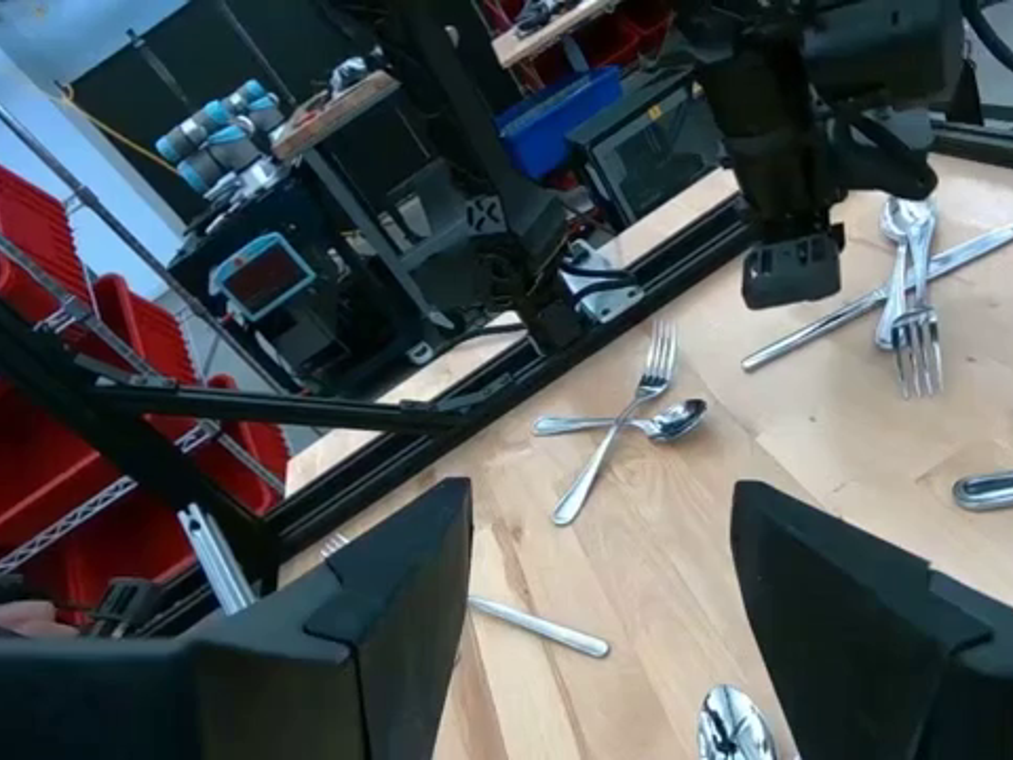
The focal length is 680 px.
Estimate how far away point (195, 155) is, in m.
2.37
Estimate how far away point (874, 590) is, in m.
0.07
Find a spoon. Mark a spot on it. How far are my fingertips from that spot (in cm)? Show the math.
Where the fingertips would meet: pixel (607, 500), depth: about 10.9 cm
Spoon: pixel (733, 731), depth: about 31.7 cm
Ahead = object depth - fingertip depth = 31.7 - 10.9 = 20.8 cm
Right of the fingertips: about 7.9 cm
Down from the fingertips: about 14.4 cm
Straight-line distance = sqrt(ahead^2 + right^2 + down^2) = sqrt(20.8^2 + 7.9^2 + 14.4^2) = 26.5 cm
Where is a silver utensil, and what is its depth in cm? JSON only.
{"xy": [995, 239], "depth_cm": 48.4}
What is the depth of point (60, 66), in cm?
364.2
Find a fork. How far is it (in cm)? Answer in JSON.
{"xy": [657, 372], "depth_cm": 57.2}
